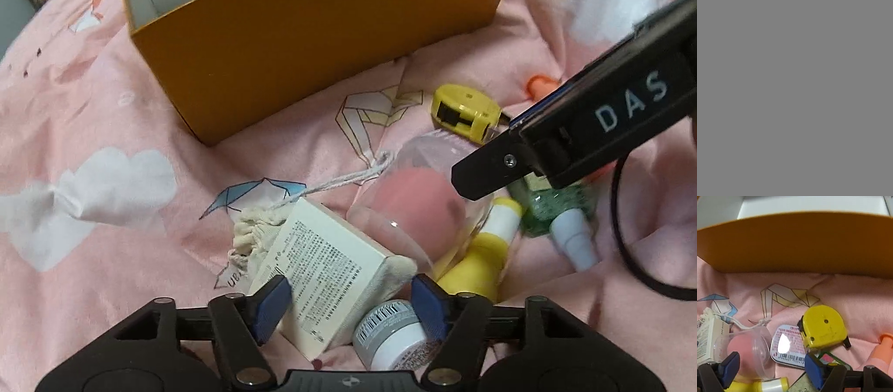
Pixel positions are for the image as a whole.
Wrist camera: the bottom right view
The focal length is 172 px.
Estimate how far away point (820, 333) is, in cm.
18.5
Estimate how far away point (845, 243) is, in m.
0.150
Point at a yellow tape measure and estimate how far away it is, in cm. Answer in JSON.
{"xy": [823, 330], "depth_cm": 18.7}
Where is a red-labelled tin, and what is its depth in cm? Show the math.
Pixel: (787, 343)
Opposite edges: (786, 364), (791, 325)
Span in pixels = √((791 − 786)² + (364 − 325)²) = 39 px
Actual span ≈ 5.0 cm
Depth = focal length × actual span / span in pixels = 172 × 5.0 / 39 = 22.1 cm
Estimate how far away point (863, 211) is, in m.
0.226
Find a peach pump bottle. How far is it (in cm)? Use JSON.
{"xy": [883, 351], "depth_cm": 15.9}
